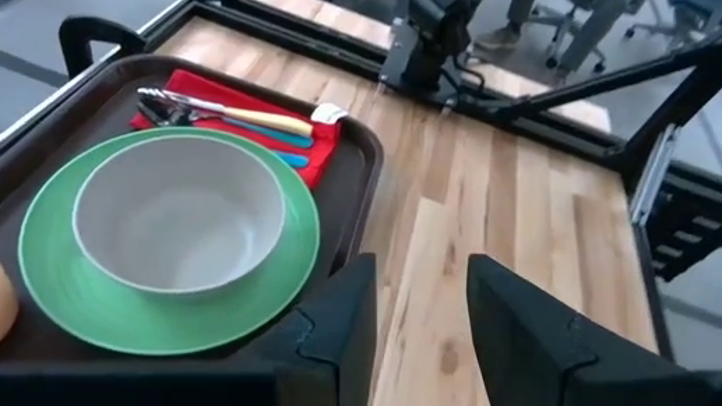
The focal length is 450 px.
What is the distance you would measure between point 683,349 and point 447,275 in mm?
1669

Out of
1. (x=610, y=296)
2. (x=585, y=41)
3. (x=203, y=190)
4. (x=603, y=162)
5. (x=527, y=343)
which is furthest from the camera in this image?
(x=585, y=41)

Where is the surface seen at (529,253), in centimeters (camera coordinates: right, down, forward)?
(21.5, 6.4, 56.4)

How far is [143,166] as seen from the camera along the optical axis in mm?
428

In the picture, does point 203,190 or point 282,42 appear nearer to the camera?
point 203,190

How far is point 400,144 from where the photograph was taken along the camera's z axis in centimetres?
64.0

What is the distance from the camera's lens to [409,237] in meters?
0.535

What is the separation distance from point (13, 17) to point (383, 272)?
2.188 m

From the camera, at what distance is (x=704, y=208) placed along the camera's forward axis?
0.714 metres

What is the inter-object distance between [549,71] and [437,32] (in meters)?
2.231

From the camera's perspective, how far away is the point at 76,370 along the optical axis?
3.6 centimetres

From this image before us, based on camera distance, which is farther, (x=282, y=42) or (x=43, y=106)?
(x=282, y=42)

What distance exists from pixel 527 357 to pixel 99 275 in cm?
42.3

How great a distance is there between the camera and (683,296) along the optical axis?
5.943 feet

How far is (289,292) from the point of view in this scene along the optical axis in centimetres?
41.2

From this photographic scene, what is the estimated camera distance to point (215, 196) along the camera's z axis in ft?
1.516

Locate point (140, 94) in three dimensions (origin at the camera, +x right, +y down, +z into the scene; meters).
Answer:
(-0.261, -0.129, 0.549)

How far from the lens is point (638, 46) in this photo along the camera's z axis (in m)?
3.199

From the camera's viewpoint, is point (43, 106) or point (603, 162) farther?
point (603, 162)

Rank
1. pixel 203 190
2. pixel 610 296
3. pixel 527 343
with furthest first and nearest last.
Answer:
pixel 610 296
pixel 203 190
pixel 527 343

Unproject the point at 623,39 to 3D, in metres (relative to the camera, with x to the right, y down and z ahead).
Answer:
(1.943, -1.210, 3.206)

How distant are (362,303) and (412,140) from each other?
58.2 cm

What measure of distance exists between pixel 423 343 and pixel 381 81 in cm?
41.6
